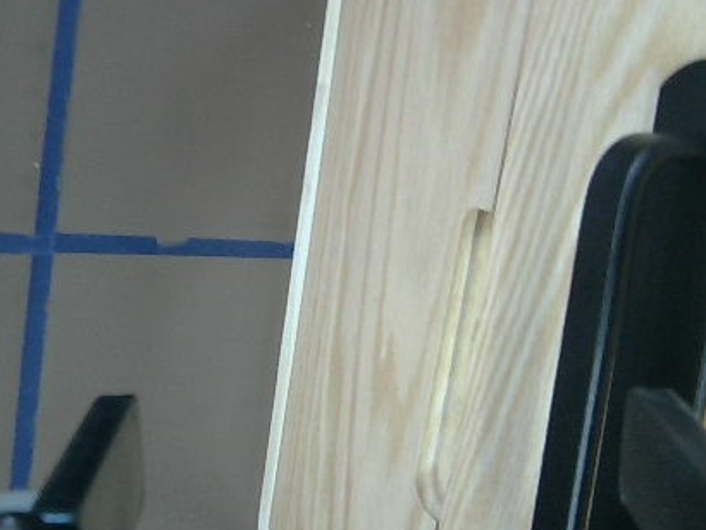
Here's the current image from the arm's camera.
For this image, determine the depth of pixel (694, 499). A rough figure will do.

Approx. 0.12 m

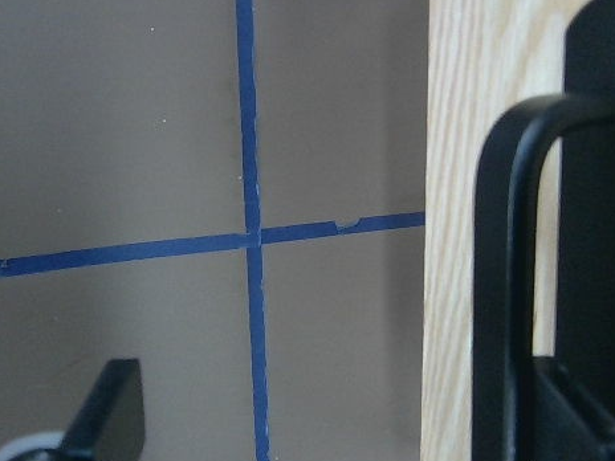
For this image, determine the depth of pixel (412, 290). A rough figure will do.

Approx. 0.43 m

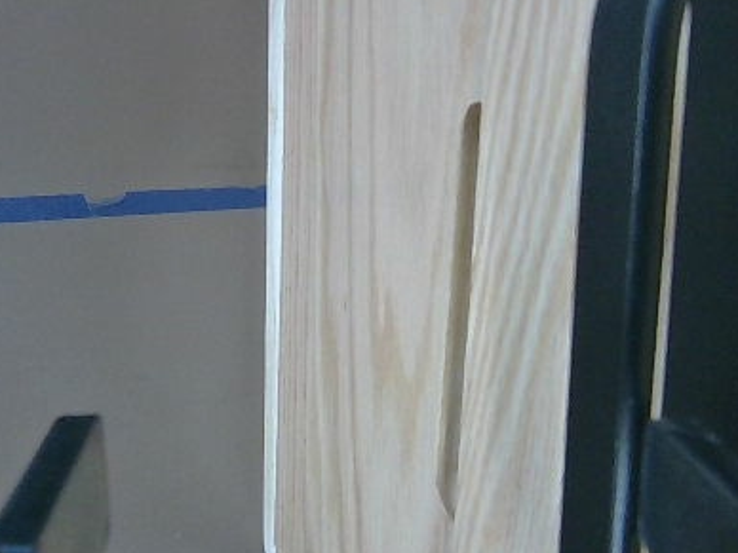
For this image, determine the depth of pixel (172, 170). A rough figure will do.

Approx. 0.36 m

